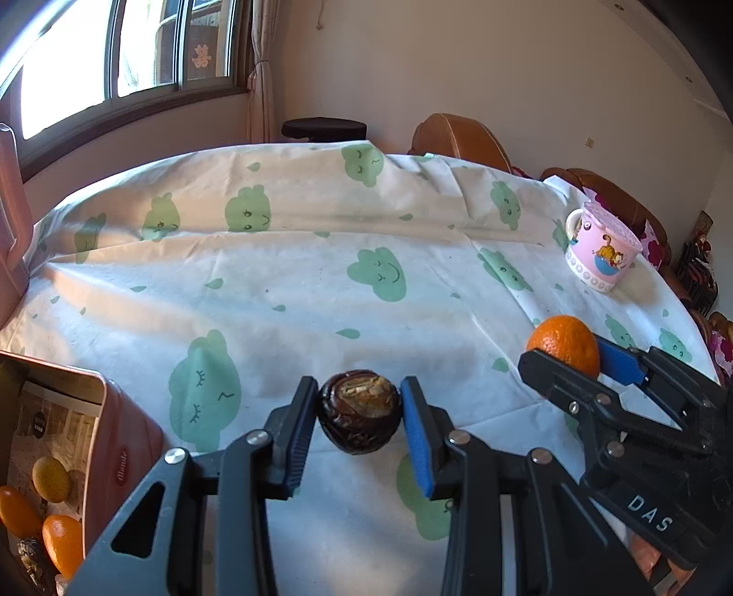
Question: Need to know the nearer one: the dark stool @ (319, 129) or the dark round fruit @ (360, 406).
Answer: the dark round fruit

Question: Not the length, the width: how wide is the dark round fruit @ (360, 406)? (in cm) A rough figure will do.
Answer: approx. 3 cm

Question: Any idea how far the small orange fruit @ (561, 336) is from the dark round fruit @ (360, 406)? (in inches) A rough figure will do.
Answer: approx. 4 in

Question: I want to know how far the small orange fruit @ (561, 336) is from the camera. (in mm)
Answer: approx. 107 mm

